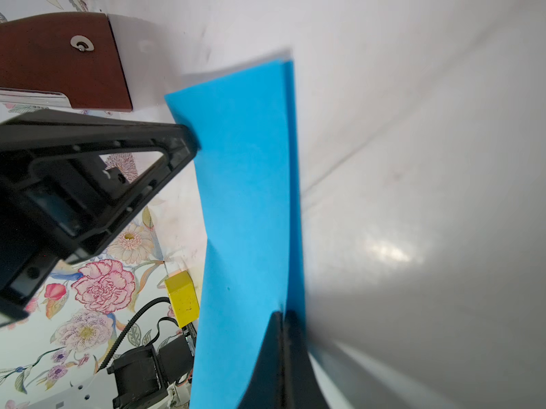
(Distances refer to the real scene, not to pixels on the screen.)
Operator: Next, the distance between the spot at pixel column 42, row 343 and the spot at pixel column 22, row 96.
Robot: about 0.626 meters
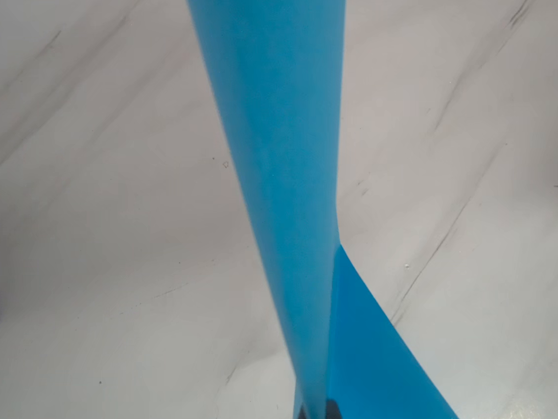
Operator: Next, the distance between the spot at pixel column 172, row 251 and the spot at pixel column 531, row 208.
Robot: about 0.271 meters
